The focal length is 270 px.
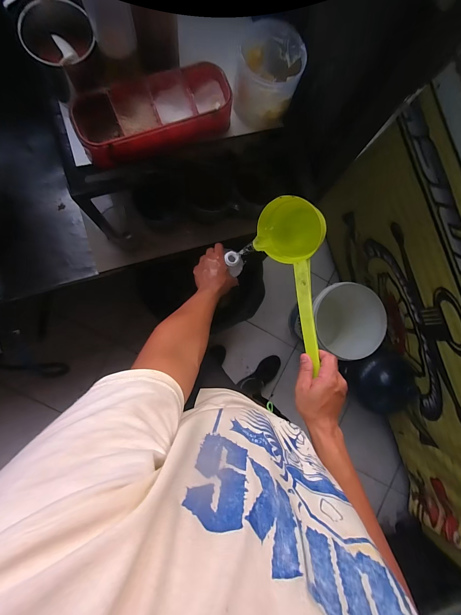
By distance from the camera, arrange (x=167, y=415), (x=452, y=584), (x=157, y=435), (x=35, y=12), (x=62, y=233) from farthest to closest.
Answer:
(x=452, y=584)
(x=62, y=233)
(x=35, y=12)
(x=167, y=415)
(x=157, y=435)

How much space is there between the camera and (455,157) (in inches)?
29.58

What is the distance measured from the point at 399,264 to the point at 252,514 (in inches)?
44.33

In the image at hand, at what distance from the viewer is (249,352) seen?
56.26 inches

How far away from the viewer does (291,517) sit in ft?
0.74

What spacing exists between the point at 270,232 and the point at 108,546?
53.6 cm

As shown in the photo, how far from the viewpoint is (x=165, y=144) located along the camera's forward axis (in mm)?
606

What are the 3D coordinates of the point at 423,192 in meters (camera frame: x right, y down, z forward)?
(0.621, -0.372, 0.871)

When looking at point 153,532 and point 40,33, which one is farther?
point 40,33

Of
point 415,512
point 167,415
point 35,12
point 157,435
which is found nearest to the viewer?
point 157,435

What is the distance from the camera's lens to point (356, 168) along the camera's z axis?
3.641 ft

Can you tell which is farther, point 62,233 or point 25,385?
point 25,385

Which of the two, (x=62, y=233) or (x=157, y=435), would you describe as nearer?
(x=157, y=435)

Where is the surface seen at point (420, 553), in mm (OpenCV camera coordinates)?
(925, 1198, 1314)

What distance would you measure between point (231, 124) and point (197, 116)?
10.2 centimetres

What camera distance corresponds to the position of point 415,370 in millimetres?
1142

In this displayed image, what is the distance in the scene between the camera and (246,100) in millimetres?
549

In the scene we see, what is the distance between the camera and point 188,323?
0.43 metres

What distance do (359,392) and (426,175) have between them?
83.0 cm

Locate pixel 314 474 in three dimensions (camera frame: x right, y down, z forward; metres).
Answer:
(0.104, 0.208, 0.335)

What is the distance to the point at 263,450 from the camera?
29.1cm

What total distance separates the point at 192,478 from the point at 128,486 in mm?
72
